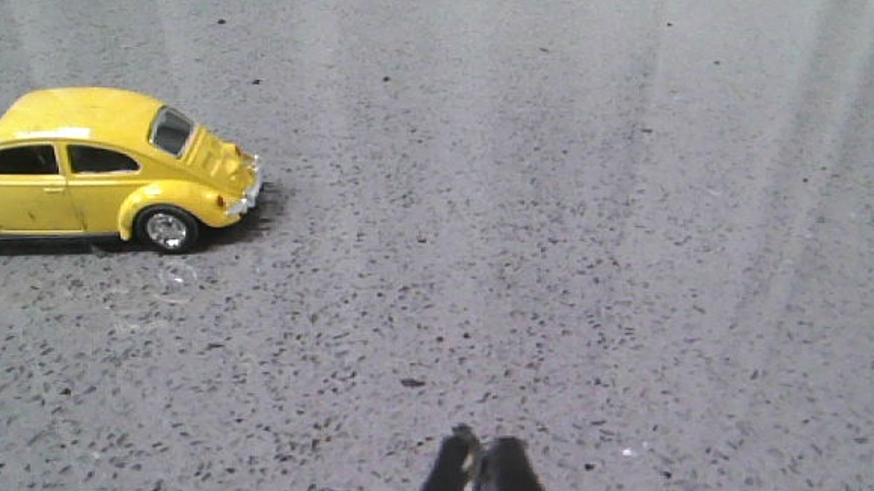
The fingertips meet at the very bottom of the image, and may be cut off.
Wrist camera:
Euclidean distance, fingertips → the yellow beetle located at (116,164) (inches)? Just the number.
6.6
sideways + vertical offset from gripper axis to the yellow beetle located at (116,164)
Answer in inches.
4.3 to the left; 1.1 up
